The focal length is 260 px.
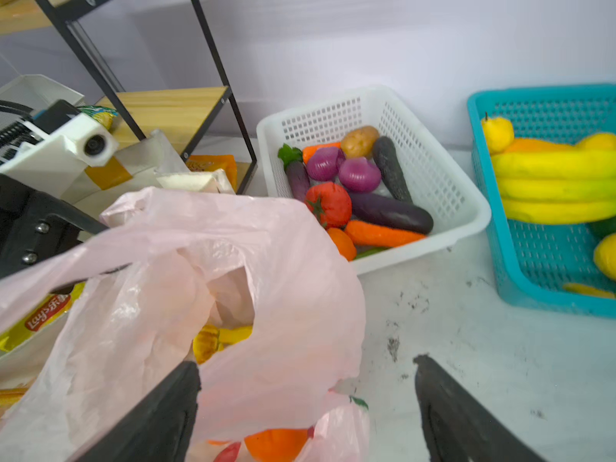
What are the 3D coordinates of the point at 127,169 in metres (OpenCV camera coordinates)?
(-0.218, -0.070, 0.306)

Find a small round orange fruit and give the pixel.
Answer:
(275,442)

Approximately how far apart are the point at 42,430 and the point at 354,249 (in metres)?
0.326

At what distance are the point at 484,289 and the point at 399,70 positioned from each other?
0.375m

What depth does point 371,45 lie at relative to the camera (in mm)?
453

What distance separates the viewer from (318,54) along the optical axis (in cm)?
48.9

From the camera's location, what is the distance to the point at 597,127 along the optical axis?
42.9 cm

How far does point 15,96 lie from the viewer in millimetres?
497

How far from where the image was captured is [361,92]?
0.502 m

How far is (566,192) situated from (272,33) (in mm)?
526

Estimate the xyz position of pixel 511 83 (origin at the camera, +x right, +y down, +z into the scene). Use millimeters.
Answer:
(343, -234, 439)

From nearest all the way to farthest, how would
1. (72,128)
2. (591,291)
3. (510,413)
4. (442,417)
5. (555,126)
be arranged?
(442,417)
(72,128)
(510,413)
(591,291)
(555,126)

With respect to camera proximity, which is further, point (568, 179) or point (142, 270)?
point (568, 179)

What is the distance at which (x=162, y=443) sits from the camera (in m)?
0.076

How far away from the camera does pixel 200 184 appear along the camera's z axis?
0.261m

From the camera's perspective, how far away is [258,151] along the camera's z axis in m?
0.613

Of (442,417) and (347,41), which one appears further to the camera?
(347,41)

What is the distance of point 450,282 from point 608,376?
17.4 cm
